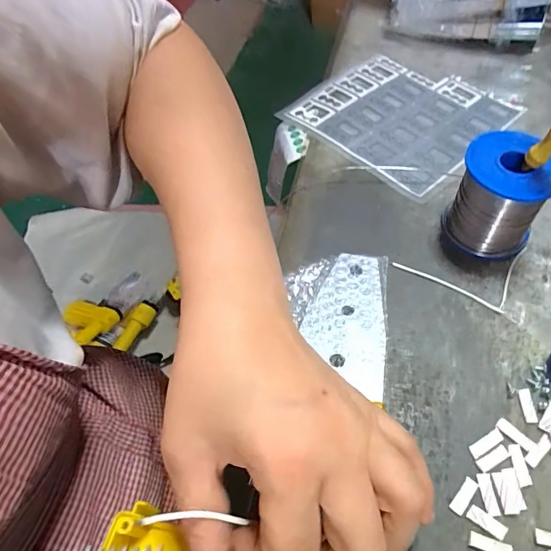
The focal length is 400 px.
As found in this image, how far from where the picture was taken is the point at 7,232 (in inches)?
10.15

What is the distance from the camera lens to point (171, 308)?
1232 mm

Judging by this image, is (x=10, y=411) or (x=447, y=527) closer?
(x=447, y=527)

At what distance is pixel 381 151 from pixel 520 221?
0.484ft

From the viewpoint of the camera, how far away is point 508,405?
8.35 inches

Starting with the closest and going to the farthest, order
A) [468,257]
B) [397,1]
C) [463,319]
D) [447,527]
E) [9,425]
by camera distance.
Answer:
1. [447,527]
2. [9,425]
3. [463,319]
4. [468,257]
5. [397,1]

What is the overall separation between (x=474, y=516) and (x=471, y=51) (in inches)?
18.61

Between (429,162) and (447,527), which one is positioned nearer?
(447,527)

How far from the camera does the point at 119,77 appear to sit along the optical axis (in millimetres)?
246

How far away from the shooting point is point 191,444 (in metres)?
0.157

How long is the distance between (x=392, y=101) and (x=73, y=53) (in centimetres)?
28.3

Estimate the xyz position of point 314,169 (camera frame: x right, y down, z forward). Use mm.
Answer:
(40, -90, 354)

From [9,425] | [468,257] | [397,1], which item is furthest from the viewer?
[397,1]

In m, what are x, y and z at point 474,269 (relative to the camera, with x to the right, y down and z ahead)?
(0.150, -0.004, 0.273)

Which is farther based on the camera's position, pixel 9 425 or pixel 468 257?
pixel 468 257

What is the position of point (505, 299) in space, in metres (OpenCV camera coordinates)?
(0.165, 0.017, 0.257)

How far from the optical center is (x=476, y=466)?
0.639 ft

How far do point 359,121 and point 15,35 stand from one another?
10.45 inches

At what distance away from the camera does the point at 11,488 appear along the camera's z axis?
0.673ft

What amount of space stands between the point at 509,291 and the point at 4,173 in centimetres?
31.5

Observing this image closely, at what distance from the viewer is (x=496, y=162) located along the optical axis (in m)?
0.247

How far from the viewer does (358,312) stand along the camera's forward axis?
0.795 ft

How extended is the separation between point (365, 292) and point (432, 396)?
7.8 cm
